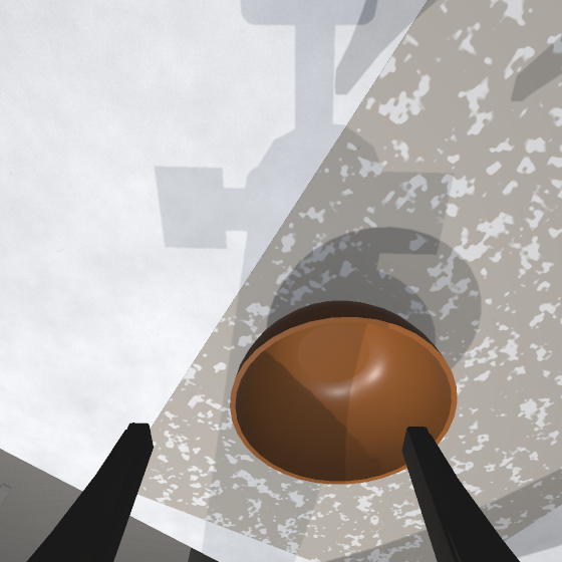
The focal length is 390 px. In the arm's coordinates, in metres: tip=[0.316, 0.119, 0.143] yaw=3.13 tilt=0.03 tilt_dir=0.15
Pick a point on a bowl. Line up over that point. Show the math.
Bowl: at (340, 392)
Going straight down, the gripper lands at: (286, 240)
Gap right in the picture ~ 0.039 m
Gap up in the picture ~ -0.111 m
Picture right, in the arm's axes = (cos(yaw), sin(yaw)) = (cos(3.13), sin(3.13)) = (-1.000, 0.012)
Picture up, in the arm's axes = (-sin(yaw), cos(yaw)) = (-0.012, -1.000)
Move = gap right * picture right + gap up * picture up = 0.039 * (-1.000, 0.012) + (-0.111) * (-0.012, -1.000) = (-0.038, 0.111) m
Goal = tip + move = (0.316, 0.119) + (-0.038, 0.111) = (0.278, 0.230) m
Distance to move = sqrt((-0.038)**2 + 0.111**2) = 0.117 m
Lined up before the move (within 0.02 m)? 0.117 >= 0.02, so no
